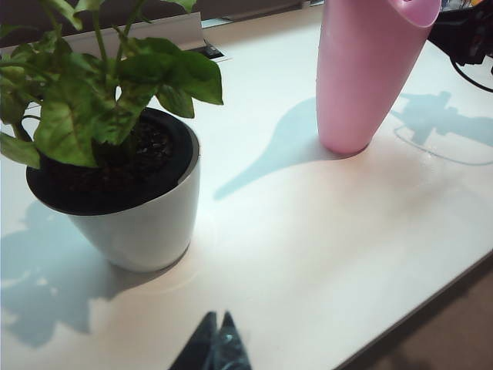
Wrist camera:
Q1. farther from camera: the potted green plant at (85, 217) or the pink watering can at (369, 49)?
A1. the pink watering can

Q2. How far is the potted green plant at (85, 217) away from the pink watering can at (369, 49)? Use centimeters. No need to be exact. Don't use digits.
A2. thirty-one centimetres

